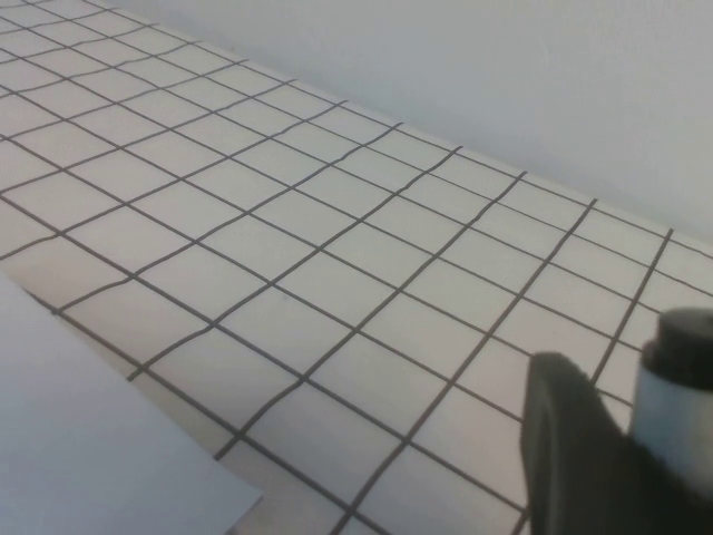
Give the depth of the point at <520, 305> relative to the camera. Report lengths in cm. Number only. 33.4
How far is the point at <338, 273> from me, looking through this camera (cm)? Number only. 32.7
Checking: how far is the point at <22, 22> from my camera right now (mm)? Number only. 526
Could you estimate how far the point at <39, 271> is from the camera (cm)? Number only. 29.2
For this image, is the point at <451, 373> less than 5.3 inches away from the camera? nope
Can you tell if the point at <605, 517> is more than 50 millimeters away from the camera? yep
